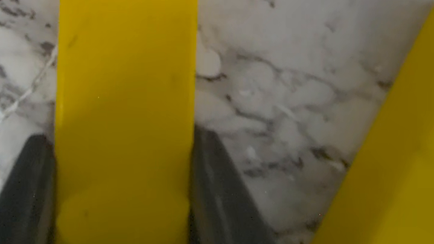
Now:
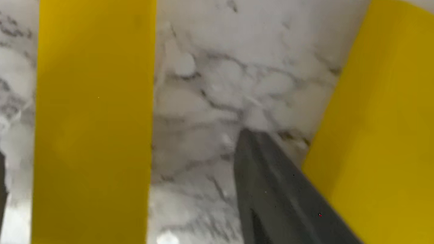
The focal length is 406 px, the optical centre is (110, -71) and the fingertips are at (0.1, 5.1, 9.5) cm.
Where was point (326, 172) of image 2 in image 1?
[371, 199]
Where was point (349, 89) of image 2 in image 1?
[402, 107]
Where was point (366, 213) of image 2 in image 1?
out of view
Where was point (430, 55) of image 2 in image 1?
out of view
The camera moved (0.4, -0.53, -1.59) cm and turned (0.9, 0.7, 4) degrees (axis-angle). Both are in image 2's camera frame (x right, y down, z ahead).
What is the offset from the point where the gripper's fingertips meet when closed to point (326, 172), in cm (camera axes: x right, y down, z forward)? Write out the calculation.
Match in image 1: (371, 199)
Lens distortion: small
Without the rotation = (371, 199) rotated by (-0.9, -0.7, -4) degrees = (385, 187)
Parallax in x = 385 - 326 = 59 px
Pixels from centre = 385 - 110 = 275 px
Depth = (focal length × move right - pixels from centre × move ahead) / parallax = (406 × 0.4 - 275 × (-1.59)) / 59 = (162.4 - (-437.25)) / 59 = 599.65 / 59 = 10.2 cm
Right of the camera ≈ 5.4 cm
Down from the camera ≈ 5.7 cm
Offset = (right, down, depth) - fingertips = (5.4, 5.7, 10.2) - (0.1, 5.1, 9.5) = (5.3, 0.6, 0.7) cm
Between the fingers? no
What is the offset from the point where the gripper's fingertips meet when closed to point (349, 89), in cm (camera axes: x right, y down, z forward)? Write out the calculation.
Match in image 1: (402, 107)
Lens distortion: small
Without the rotation = (402, 107) rotated by (-0.9, -0.7, -4) degrees = (408, 92)
Parallax in x = 408 - 349 = 59 px
Pixels from centre = 408 - 110 = 298 px
Depth = (focal length × move right - pixels from centre × move ahead) / parallax = (406 × 0.4 - 298 × (-1.59)) / 59 = (162.4 - (-473.82)) / 59 = 636.22 / 59 = 10.8 cm
Right of the camera ≈ 6.4 cm
Down from the camera ≈ 4.0 cm
Offset = (right, down, depth) - fingertips = (6.4, 4.0, 10.8) - (0.1, 5.1, 9.5) = (6.3, -1.1, 1.3) cm
Between the fingers? no
